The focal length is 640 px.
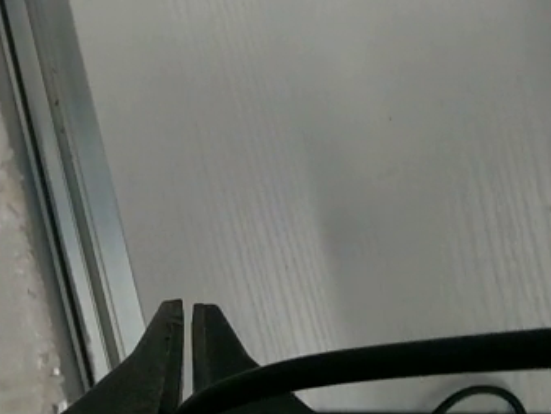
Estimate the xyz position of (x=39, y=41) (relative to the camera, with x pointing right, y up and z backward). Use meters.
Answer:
(-0.101, 0.072, -0.266)

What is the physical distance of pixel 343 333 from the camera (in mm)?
251

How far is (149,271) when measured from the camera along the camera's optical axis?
0.863 ft

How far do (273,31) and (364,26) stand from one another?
0.03 meters

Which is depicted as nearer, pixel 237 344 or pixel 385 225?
pixel 237 344

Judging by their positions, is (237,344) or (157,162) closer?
(237,344)

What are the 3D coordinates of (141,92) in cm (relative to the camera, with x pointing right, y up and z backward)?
(-5.5, 4.7, -25.9)

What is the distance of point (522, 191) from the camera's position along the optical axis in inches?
9.33

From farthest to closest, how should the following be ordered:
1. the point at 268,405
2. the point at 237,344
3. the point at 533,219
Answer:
the point at 533,219 → the point at 237,344 → the point at 268,405

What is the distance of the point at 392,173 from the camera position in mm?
244

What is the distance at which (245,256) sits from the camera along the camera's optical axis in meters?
0.26

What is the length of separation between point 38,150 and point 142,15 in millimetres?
75

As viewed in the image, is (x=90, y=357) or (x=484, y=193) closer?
(x=484, y=193)

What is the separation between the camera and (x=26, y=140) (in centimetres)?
27.1

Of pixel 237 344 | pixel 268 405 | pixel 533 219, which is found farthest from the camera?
pixel 533 219

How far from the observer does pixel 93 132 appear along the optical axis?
0.866ft

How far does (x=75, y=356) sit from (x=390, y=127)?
0.16 metres

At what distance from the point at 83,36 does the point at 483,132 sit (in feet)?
0.53

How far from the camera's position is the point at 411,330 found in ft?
0.81

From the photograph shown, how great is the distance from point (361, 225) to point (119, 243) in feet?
0.33

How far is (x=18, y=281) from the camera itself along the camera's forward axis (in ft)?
0.89

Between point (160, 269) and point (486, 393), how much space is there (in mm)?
132

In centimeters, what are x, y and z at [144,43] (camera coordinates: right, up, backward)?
(-5.4, 6.7, -25.8)
